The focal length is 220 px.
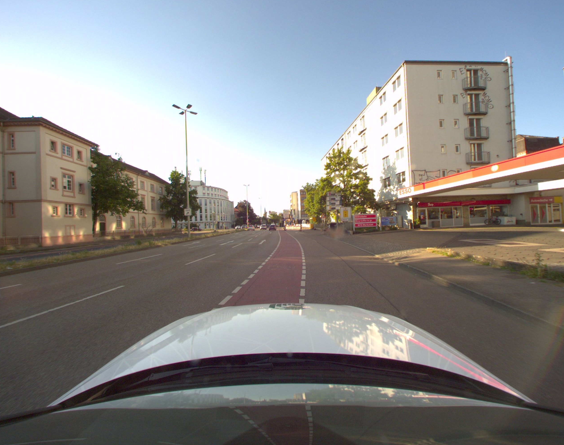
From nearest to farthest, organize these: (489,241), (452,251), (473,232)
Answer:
(452,251)
(489,241)
(473,232)

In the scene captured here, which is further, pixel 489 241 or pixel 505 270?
pixel 489 241

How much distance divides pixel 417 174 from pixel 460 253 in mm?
19186

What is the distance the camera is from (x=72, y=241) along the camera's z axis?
2567 centimetres

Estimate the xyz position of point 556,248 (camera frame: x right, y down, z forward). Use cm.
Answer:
(1053, 98, 821)

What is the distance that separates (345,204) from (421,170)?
9016 mm

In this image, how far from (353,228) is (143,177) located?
4430cm

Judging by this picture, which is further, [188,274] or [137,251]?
[137,251]

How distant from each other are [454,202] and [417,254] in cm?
2019

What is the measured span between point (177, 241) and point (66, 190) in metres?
17.5

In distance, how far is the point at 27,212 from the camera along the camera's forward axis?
2258cm

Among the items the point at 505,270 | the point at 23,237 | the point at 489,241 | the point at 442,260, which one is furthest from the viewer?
the point at 23,237

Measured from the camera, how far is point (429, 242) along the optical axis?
12171 millimetres

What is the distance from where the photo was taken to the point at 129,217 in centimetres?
4153

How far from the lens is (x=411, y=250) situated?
32.4 ft

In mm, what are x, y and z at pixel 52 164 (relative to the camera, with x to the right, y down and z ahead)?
(-25060, -6216, 23835)

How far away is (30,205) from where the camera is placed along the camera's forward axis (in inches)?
888

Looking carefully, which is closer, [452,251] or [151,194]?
[452,251]

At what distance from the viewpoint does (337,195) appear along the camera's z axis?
2645 centimetres

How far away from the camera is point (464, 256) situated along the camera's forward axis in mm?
7339

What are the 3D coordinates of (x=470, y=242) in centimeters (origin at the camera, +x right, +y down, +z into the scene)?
(1008, 106, 1152)

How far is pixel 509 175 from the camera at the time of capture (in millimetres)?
13168

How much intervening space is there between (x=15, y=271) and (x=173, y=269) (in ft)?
17.4
